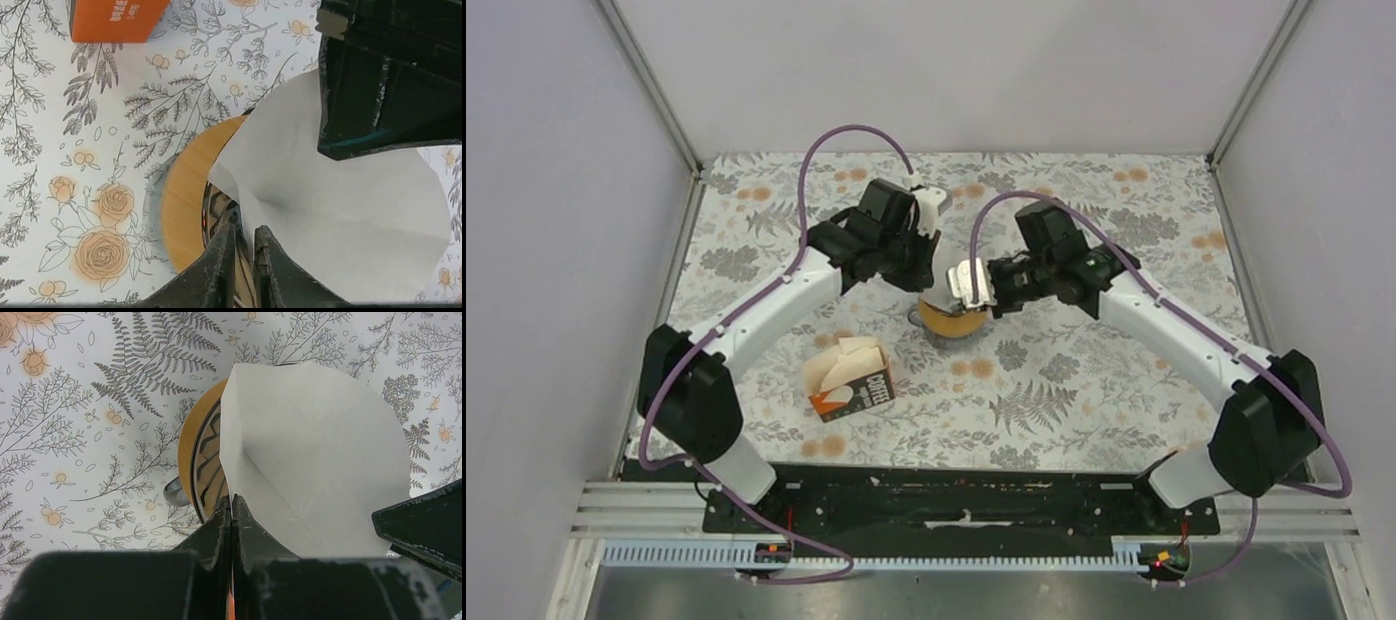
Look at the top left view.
What lateral offset separates the filter seen at x=332, y=207 from the gripper's fingertips? Give it in millimeters.
Answer: right 41
